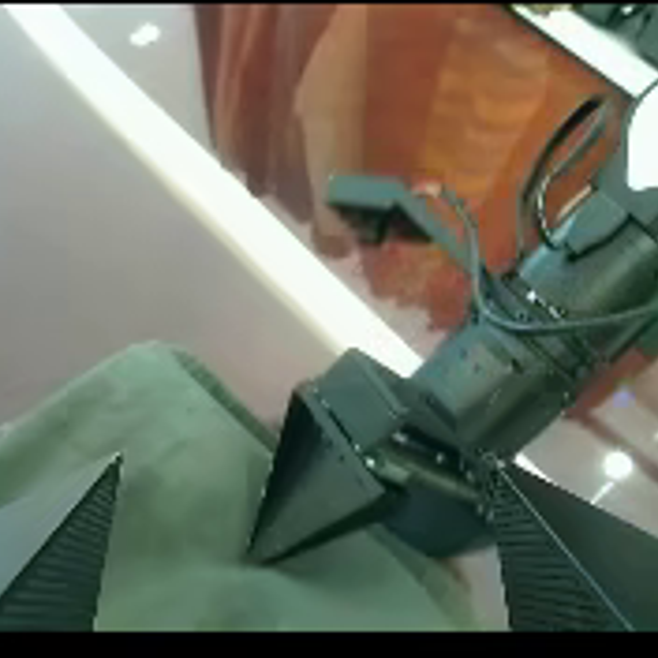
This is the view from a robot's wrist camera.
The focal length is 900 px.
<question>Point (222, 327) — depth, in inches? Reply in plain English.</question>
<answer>Looking through the camera, point (222, 327) is about 19.4 in away.</answer>
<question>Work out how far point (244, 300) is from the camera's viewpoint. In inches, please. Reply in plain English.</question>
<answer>From the viewpoint of this photo, point (244, 300) is 20.0 in away.</answer>
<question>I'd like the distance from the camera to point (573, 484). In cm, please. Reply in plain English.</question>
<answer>Looking through the camera, point (573, 484) is about 47.6 cm away.</answer>
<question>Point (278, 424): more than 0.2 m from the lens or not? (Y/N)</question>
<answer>Y</answer>
